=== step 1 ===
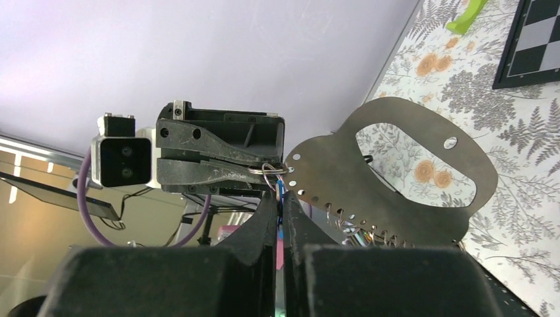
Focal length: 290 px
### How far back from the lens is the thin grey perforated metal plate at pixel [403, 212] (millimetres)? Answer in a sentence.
Along the camera's viewing axis, the thin grey perforated metal plate at pixel [403, 212] is 179 mm out.

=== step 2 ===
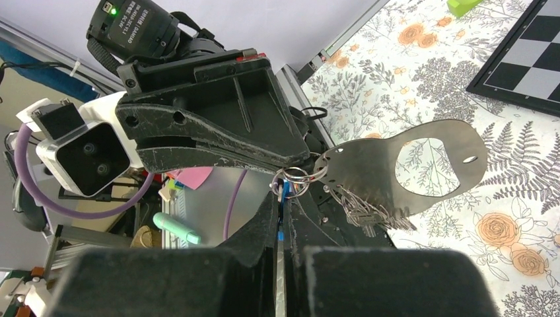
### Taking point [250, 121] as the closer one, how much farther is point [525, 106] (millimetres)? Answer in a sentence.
Point [525, 106] is more remote from the camera than point [250, 121] by 177 mm.

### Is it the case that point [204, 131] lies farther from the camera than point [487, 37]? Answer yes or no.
no

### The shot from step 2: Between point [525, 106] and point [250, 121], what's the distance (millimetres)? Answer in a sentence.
The actual distance between point [525, 106] and point [250, 121] is close to 363 mm.

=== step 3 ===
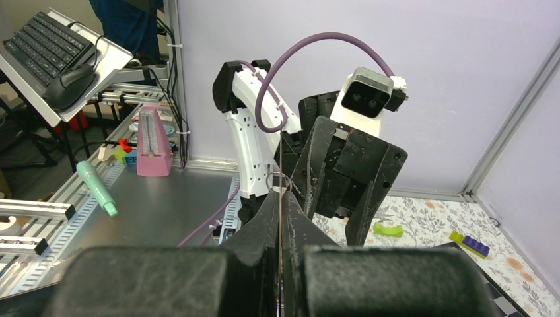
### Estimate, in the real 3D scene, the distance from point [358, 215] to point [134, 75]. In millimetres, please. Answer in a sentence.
The 3D distance between point [358, 215] and point [134, 75] comes to 708 mm.

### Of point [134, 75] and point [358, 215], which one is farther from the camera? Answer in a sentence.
Seen from the camera, of point [358, 215] and point [134, 75] the further one is point [134, 75].

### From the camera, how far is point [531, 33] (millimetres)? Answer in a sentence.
The range from the camera to point [531, 33] is 740 mm.

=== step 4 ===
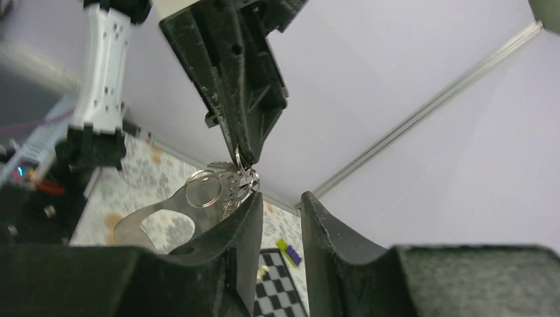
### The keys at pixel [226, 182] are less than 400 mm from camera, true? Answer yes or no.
yes

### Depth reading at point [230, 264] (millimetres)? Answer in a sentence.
The distance from the camera to point [230, 264] comes out to 68 mm.

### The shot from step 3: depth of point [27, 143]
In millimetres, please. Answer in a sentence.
The depth at point [27, 143] is 2241 mm.

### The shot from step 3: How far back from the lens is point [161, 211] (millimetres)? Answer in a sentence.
Point [161, 211] sits 756 mm from the camera.

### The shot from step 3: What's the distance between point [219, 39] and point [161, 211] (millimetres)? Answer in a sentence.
The real-world distance between point [219, 39] and point [161, 211] is approximately 481 mm.

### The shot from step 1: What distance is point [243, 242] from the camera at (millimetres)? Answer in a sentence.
Point [243, 242] has a depth from the camera of 82 mm.

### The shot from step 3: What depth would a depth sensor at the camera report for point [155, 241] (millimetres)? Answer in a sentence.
The camera sees point [155, 241] at a depth of 680 mm.

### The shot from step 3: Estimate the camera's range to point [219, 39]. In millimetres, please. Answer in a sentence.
The distance from the camera to point [219, 39] comes out to 750 mm.

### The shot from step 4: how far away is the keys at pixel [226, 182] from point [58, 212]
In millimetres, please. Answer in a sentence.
The estimated distance from the keys at pixel [226, 182] to point [58, 212] is 463 mm.

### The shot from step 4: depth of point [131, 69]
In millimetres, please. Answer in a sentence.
The photo places point [131, 69] at a depth of 712 mm.

